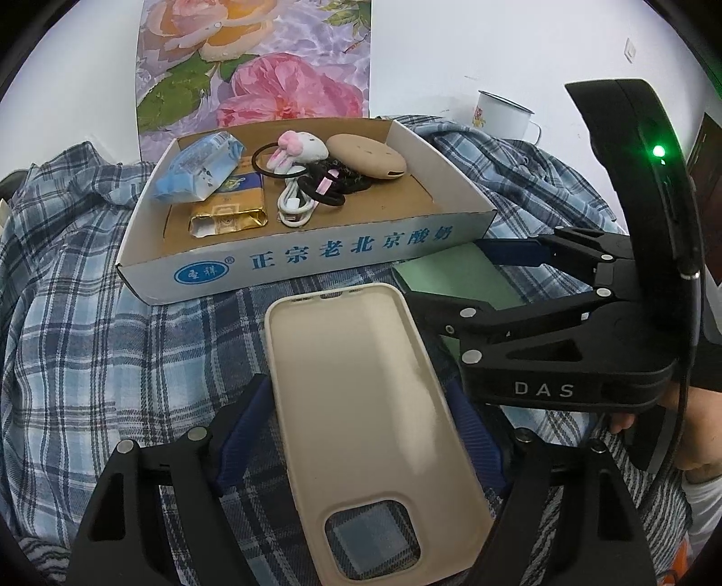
What is the depth value of point <451, 524>? The image puts point <451, 524> at a depth of 8.5 centimeters.
Can you tell how much farther the camera is from point <469, 160> than from point <303, 471>? The offset in depth of point <469, 160> relative to point <303, 471> is 16.2 centimeters.
Can you see whether point <415, 385> or point <462, 282> is farther from the camera? As for point <415, 385> and point <462, 282>, the farther away is point <462, 282>.
From where this photo was taken, how far away is point <274, 235>? The depth of point <274, 235> is 12.4 centimeters.
At what distance from the camera does point <305, 276> appear? Along the camera's viewing axis, point <305, 276> is 16.4 centimeters out.
